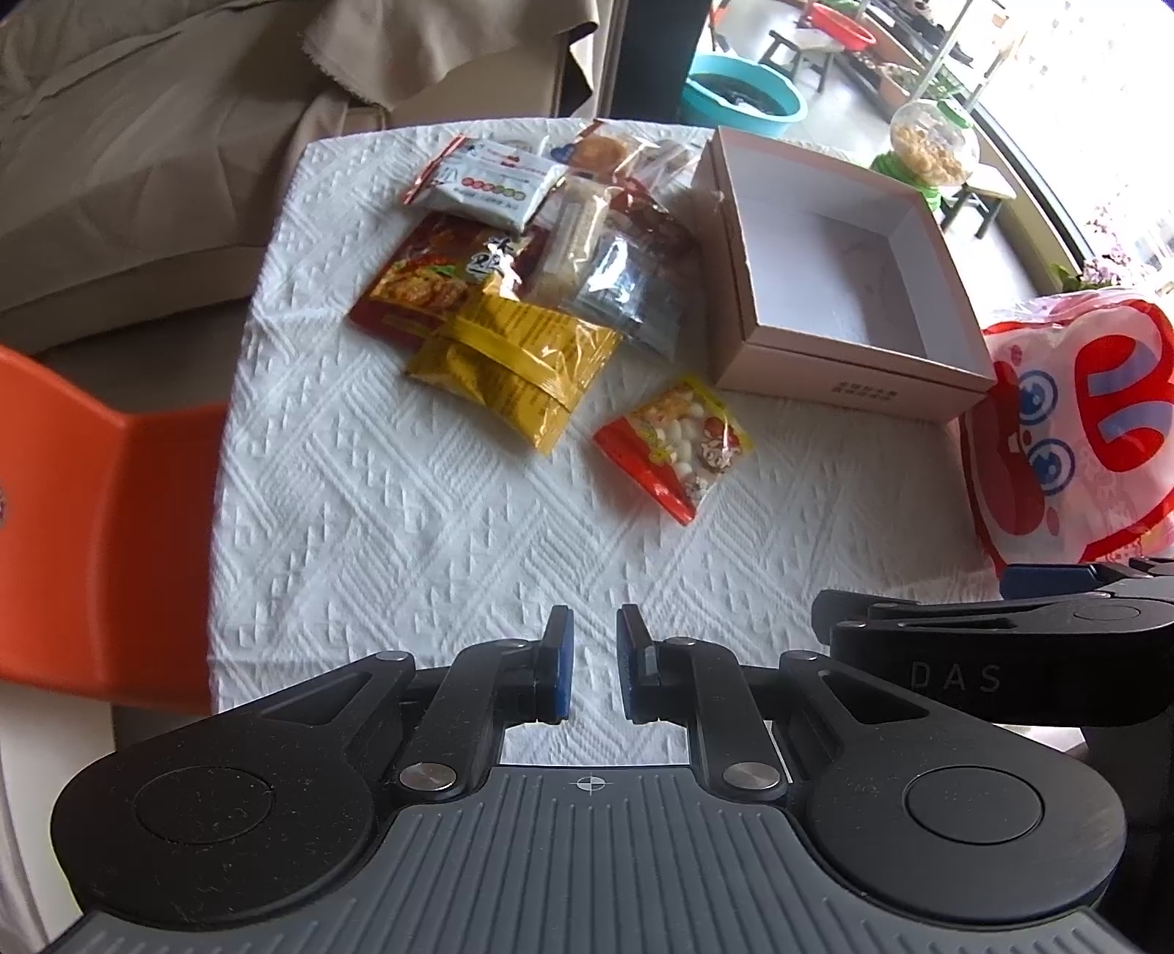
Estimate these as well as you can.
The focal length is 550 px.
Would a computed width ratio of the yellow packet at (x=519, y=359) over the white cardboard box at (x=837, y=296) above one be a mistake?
yes
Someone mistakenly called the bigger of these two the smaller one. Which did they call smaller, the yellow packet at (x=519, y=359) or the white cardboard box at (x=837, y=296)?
the white cardboard box
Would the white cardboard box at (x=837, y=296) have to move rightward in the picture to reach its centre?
no
